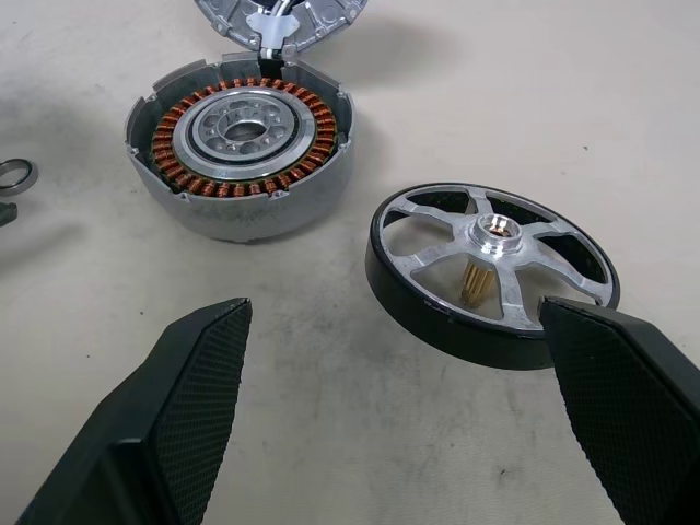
Operator: If you measured from the camera, how much farther would the point at (139, 224) be than the point at (327, 353)?
Robot: 0.028 m
Operator: If you measured from the camera, how much farther would the point at (510, 372) be than the point at (152, 396)?
Robot: 0.083 m
Operator: If you measured from the camera, how much farther would the point at (467, 261) be than the spoked rotor at (492, 269)?
Robot: 0.025 m
Operator: If you measured from the camera, how much farther would the point at (251, 196) be than the point at (179, 433)?
Robot: 0.089 m
Operator: What distance separates the spoked rotor at (492, 269) from the point at (327, 353)?
Robot: 0.062 m
Operator: What is the distance between the point at (179, 433) and the point at (251, 196), measured point to point?
Robot: 0.101 m
Operator: How far is the point at (152, 396) from the point at (467, 261)?
Robot: 0.130 m
